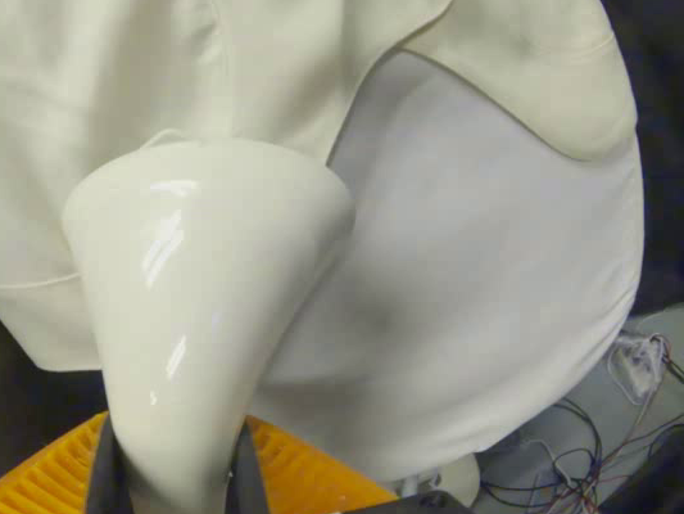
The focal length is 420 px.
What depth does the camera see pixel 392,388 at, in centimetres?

20.6 cm

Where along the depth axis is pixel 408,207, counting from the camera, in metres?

0.190 m

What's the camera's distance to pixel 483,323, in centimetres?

21.9 cm

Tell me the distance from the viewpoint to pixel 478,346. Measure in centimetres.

22.0 cm

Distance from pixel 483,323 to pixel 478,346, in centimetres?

1.4 cm

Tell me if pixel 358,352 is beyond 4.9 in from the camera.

yes

